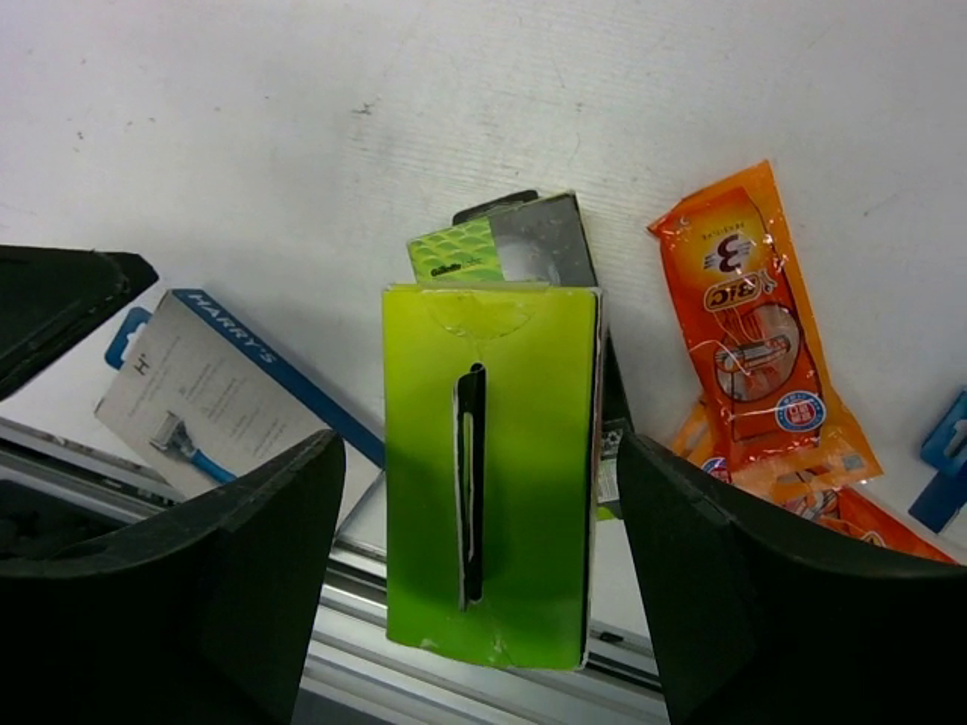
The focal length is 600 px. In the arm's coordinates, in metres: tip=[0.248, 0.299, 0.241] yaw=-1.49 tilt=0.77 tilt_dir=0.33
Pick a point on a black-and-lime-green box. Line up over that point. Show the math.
Black-and-lime-green box: pixel (494, 363)
Where the gripper would land: (468, 435)
Offset right in the picture ≈ 0.007 m
Offset up in the picture ≈ 0.019 m
Picture right, in the arm's axes = (cos(yaw), sin(yaw)) = (cos(-1.49), sin(-1.49)) = (0.081, -0.997)
Picture up, in the arm's axes = (-sin(yaw), cos(yaw)) = (0.997, 0.081)
Move = offset right × picture right + offset up × picture up = 0.007 × (0.081, -0.997) + 0.019 × (0.997, 0.081) = (0.020, -0.005) m
New position = tip + move = (0.248, 0.299) + (0.020, -0.005) = (0.268, 0.294) m
Distance to move = √(0.020² + (-0.005)²) = 0.021 m
Lined up to begin with (within 0.02 m)? 0.021 ≥ 0.02, so no
